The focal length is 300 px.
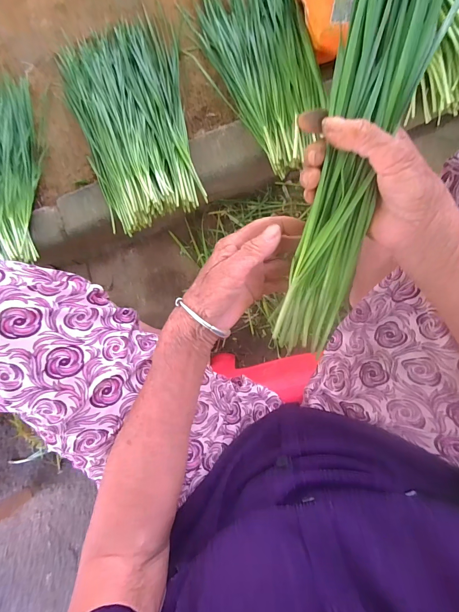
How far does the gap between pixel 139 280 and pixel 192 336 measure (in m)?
0.55

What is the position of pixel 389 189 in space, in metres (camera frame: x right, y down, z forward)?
(0.119, -0.087, 0.226)

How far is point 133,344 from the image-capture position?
337mm

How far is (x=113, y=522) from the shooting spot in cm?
25.4

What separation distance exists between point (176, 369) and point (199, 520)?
145 mm

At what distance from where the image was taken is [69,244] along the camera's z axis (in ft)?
2.59

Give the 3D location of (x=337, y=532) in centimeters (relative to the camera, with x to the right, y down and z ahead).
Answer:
(7.6, 16.1, 21.5)

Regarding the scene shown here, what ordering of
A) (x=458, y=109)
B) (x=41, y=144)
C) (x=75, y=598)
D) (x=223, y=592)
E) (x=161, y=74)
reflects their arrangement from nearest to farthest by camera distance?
(x=223, y=592)
(x=75, y=598)
(x=458, y=109)
(x=161, y=74)
(x=41, y=144)

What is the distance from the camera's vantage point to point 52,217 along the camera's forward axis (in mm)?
681

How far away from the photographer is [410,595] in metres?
0.18

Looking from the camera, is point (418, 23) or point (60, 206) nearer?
point (418, 23)

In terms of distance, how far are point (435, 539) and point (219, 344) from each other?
57.5 cm

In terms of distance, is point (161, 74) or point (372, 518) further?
point (161, 74)

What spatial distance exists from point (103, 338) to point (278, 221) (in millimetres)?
209

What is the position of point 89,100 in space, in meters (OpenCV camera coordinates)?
(-0.288, -0.425, 0.626)

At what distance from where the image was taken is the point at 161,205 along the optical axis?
576 millimetres

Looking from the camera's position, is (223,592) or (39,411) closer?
(223,592)

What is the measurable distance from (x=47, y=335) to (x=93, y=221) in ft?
1.54

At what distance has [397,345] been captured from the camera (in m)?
0.30

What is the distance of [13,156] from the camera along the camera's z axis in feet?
2.26

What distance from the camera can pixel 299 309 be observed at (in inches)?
11.34

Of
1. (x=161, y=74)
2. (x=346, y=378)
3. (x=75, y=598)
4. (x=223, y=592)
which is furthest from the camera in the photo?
(x=161, y=74)

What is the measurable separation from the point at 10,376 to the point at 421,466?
0.37 meters
